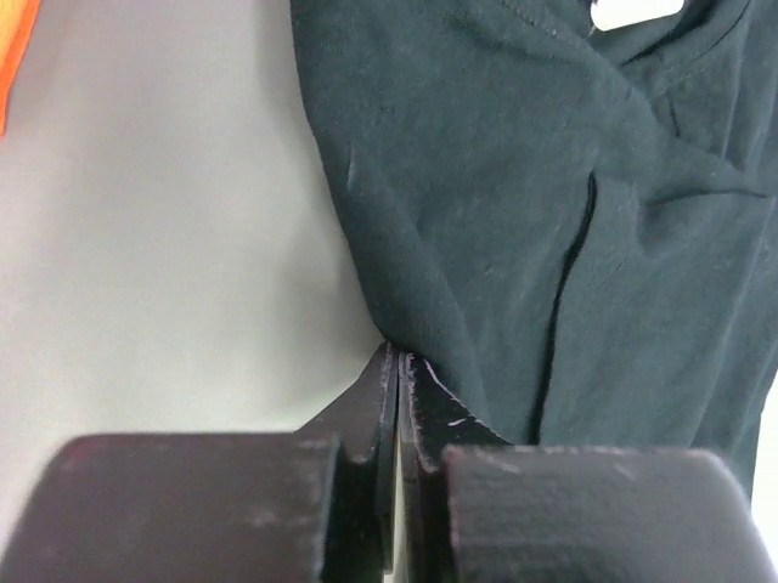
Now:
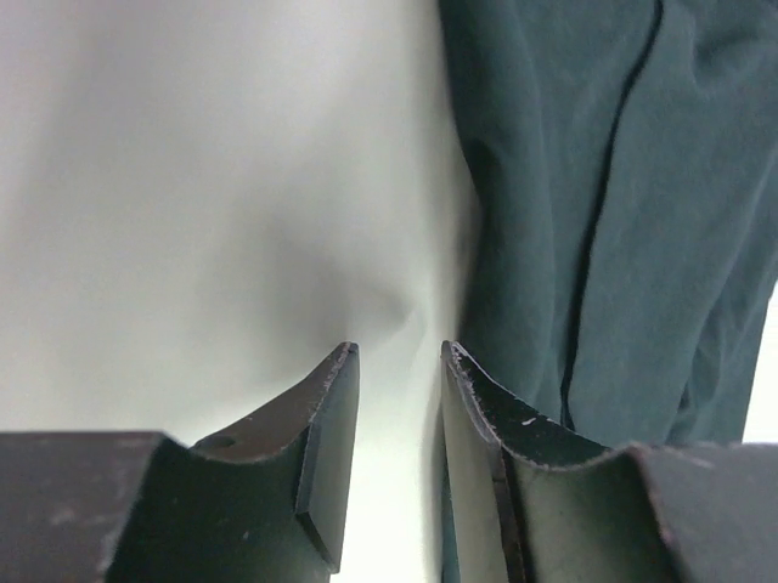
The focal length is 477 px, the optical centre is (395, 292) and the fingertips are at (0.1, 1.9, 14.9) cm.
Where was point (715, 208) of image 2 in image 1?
[680, 357]
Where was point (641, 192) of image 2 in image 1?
[594, 357]
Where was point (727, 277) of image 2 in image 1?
[701, 419]
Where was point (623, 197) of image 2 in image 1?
[572, 369]
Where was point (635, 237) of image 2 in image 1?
[591, 401]
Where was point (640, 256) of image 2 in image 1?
[600, 418]
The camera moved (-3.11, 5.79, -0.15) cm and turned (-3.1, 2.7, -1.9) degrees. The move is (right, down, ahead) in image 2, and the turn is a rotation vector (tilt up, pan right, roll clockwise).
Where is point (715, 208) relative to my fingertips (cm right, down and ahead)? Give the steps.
Same point in image 1: (680, 357)
Lens distortion: small
With the camera's turn undone = (680, 357) rotated by (3.1, -2.7, 1.9) degrees = (647, 338)
Parallax in y = 338 - 208 = 130 px
Pixels from centre = 338 - 292 = 46 px
Depth = (focal length × move down - pixels from centre × move ahead) / parallax = (477 × 5.79 - 46 × (-0.15)) / 130 = (2761.83 - (-6.9)) / 130 = 2768.73 / 130 = 21.3 cm
Right of the camera ≈ 14.5 cm
Down from the camera ≈ -3.8 cm
From the fingertips = (right, down, depth) - fingertips = (14.5, -3.8, 21.3) - (0.1, 1.9, 14.9) = (14.4, -5.7, 6.4) cm
If I closed now, would that point be between the fingertips? no
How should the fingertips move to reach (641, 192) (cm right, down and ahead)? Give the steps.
Same point in image 1: (594, 357)
Lens distortion: small
With the camera's turn undone = (594, 357) rotated by (3.1, -2.7, 1.9) degrees = (565, 336)
Parallax in y = 336 - 192 = 144 px
Pixels from centre = 336 - 292 = 44 px
Depth = (focal length × move down - pixels from centre × move ahead) / parallax = (477 × 5.79 - 44 × (-0.15)) / 144 = (2761.83 - (-6.6)) / 144 = 2768.43 / 144 = 19.2 cm
Right of the camera = (x - centre x) × depth / focal length = (641 - 395) × 19.2 / 477 = 9.9 cm
Down from the camera = (y - centre y) × depth / focal length = (192 - 292) × 19.2 / 477 = -4.0 cm
From the fingertips = (right, down, depth) - fingertips = (9.9, -4.0, 19.2) - (0.1, 1.9, 14.9) = (9.8, -5.9, 4.3) cm
If I closed now, would that point be between the fingertips? no
